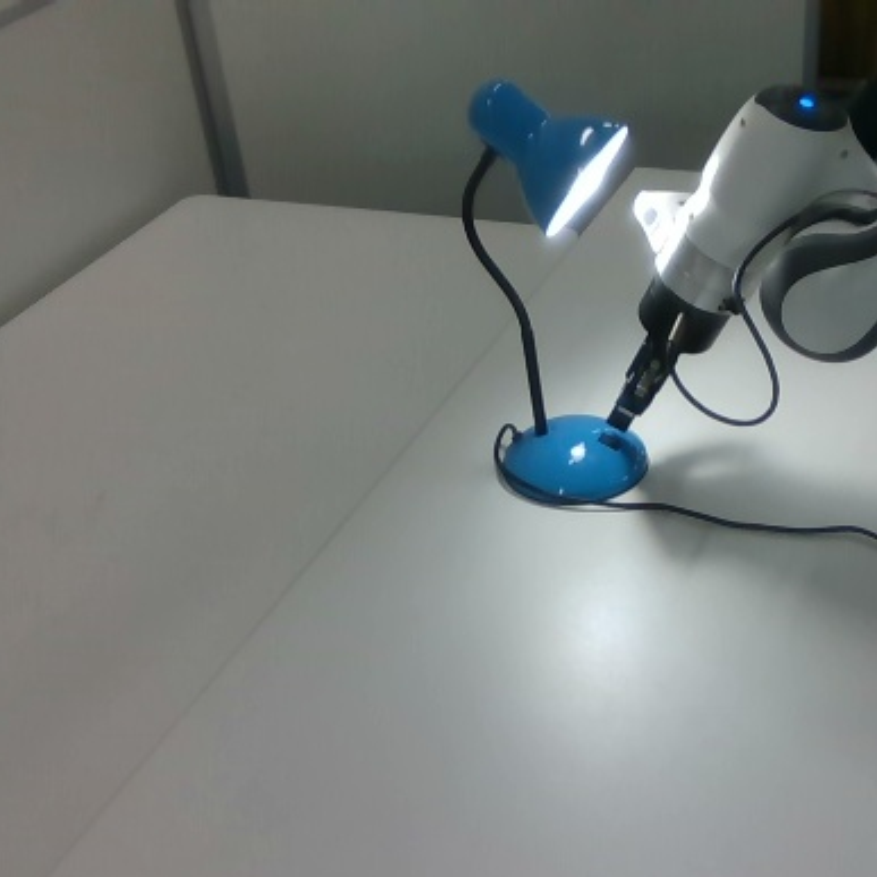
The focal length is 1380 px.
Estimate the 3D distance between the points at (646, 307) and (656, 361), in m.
0.05
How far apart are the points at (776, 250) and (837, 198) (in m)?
0.07
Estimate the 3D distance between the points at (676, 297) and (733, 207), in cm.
11.0
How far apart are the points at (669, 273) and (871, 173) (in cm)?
17.8
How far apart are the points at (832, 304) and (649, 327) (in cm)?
21.7
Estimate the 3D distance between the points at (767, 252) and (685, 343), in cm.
11.0
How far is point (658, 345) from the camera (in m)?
1.18
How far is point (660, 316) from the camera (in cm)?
116.6
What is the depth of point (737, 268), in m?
1.11
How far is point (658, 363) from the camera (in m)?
1.20
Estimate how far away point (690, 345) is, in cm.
117.7
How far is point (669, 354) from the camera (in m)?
1.19
